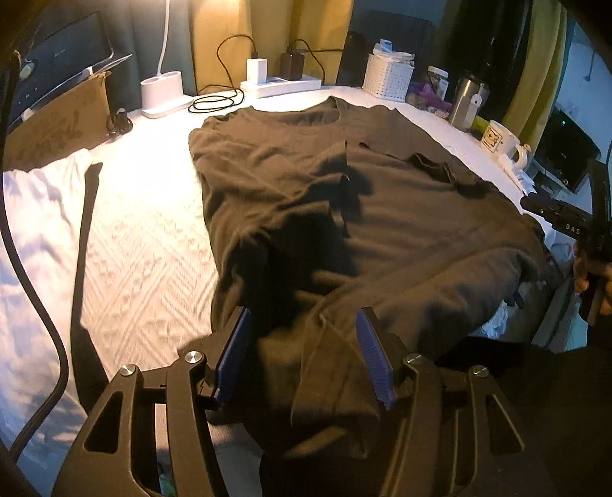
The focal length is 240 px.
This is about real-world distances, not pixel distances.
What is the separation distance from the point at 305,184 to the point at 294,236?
0.09 metres

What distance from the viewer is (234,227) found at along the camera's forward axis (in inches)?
6.67

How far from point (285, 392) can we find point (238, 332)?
1.97 inches

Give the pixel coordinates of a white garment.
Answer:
(34,213)

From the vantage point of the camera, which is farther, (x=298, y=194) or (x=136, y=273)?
(x=298, y=194)

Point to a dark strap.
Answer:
(86, 237)

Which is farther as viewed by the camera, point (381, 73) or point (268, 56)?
point (381, 73)

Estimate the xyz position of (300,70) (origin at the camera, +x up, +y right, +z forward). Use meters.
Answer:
(0.415, -0.009, 0.415)

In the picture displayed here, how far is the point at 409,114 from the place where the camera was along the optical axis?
45.2 centimetres

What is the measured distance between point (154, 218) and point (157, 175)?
74mm

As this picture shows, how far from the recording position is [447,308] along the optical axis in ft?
0.49

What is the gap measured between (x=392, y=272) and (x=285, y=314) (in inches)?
3.65

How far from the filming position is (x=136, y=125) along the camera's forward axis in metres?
0.31

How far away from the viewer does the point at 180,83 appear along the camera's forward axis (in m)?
0.34

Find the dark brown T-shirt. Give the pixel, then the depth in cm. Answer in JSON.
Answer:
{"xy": [382, 213], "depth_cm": 22.9}

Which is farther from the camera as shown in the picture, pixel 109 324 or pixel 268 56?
pixel 268 56

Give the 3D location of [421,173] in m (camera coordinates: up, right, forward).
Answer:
(0.113, 0.165, 0.290)

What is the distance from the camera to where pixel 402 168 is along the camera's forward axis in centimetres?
28.9

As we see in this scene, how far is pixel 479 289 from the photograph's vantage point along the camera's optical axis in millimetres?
160

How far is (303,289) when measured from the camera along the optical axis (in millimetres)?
162
